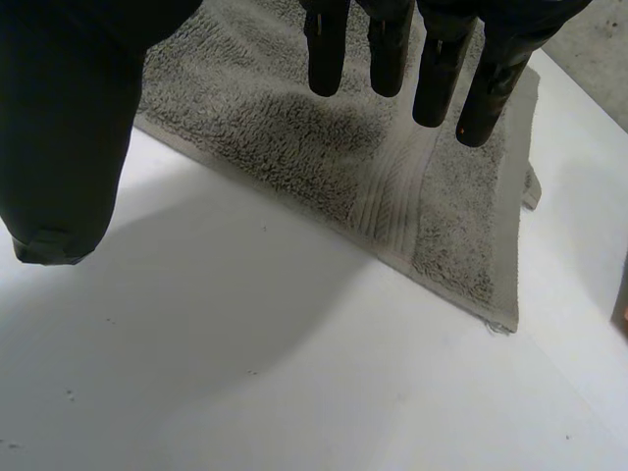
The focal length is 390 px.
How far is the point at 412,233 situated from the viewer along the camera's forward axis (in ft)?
0.669

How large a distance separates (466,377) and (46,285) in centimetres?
16.8

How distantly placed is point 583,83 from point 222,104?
631 mm

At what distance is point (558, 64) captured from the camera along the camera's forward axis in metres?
0.597

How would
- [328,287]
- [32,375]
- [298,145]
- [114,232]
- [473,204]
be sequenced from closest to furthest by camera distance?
[32,375] < [114,232] < [328,287] < [298,145] < [473,204]

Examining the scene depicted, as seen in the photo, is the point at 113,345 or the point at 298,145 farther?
the point at 298,145

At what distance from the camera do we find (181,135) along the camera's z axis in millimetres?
169

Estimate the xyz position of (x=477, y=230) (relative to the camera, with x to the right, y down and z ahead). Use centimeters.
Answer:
(10.1, -0.1, 23.3)

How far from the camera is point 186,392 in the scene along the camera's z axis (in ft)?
0.394

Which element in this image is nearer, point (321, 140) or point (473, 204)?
point (321, 140)

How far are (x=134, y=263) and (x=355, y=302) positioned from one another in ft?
0.291

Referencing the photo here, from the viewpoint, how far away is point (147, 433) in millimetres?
111

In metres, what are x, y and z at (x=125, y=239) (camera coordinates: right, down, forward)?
(-0.066, 0.003, 0.136)

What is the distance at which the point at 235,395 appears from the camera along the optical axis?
0.126 meters

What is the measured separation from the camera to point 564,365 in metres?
0.207

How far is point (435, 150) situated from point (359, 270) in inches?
4.54

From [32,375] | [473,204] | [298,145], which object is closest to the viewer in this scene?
[32,375]

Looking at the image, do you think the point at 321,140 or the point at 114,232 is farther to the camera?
the point at 321,140

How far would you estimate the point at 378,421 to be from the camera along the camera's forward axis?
0.142 metres

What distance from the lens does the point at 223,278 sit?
145mm

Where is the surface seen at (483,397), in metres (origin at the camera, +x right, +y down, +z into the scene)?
(0.077, 0.074, 0.171)

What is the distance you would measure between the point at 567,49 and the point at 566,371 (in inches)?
22.70

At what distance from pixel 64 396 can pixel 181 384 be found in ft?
0.103
